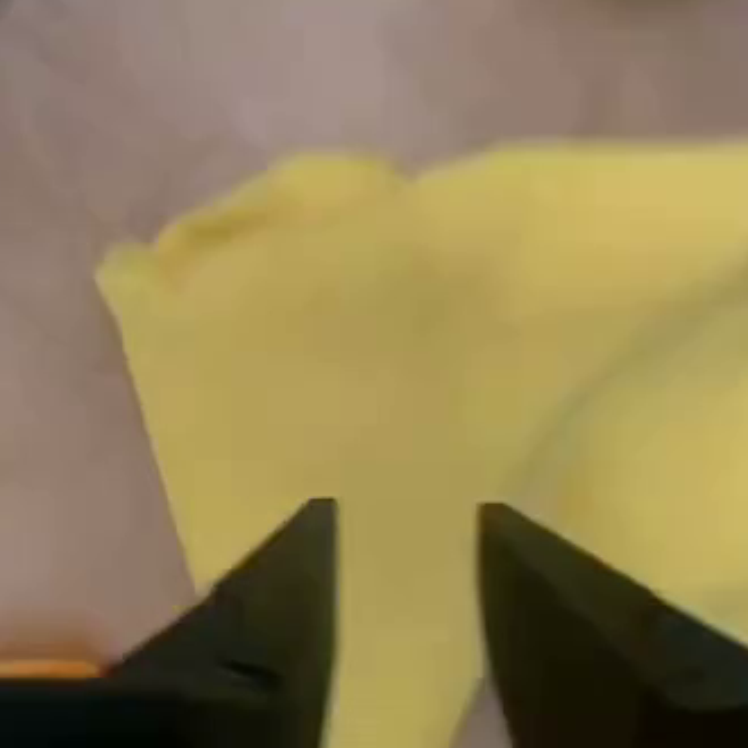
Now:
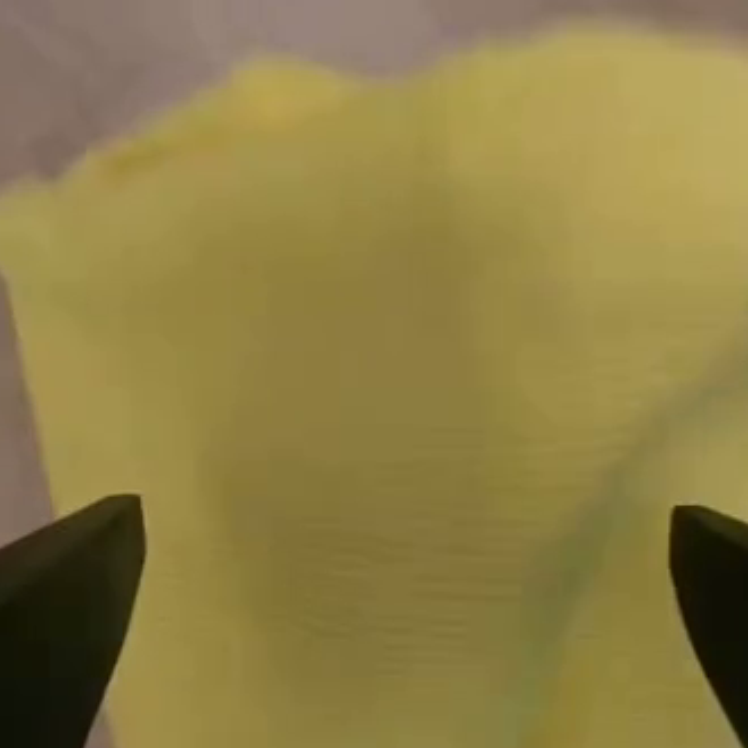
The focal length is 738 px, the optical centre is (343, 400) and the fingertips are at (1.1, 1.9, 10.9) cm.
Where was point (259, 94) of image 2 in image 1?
[295, 186]
